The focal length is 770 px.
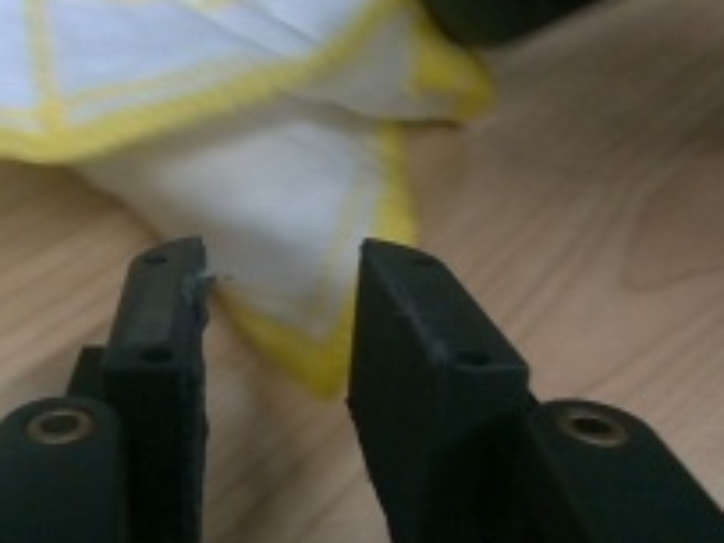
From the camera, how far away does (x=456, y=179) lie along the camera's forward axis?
6.38 inches

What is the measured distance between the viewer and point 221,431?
0.398 feet

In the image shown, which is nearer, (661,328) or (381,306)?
(381,306)

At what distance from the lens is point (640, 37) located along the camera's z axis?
20.1 centimetres

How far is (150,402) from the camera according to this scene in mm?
71

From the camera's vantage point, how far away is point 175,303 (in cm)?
8.2

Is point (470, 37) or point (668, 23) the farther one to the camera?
point (668, 23)

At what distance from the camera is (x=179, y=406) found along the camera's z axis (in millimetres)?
71

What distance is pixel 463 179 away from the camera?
162 millimetres

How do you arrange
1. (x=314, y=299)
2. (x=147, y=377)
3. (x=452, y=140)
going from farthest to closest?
1. (x=452, y=140)
2. (x=314, y=299)
3. (x=147, y=377)

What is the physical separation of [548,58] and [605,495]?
0.474 feet

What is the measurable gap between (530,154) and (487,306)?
0.041 metres

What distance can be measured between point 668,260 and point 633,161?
0.025 m

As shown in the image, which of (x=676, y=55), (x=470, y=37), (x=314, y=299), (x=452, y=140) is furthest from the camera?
(x=676, y=55)

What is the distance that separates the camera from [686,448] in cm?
14.1

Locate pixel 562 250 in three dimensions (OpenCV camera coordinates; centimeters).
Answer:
(3.7, -0.4, 15.8)

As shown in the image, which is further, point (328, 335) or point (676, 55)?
point (676, 55)

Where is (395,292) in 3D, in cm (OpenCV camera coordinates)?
(0.3, 0.2, 8.7)

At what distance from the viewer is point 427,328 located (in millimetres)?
79

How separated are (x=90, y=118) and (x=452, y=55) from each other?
69mm

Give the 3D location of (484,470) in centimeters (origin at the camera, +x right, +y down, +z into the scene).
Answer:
(1.1, 1.9, 7.5)

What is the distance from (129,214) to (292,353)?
0.044 metres

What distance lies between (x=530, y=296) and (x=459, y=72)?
0.044 m
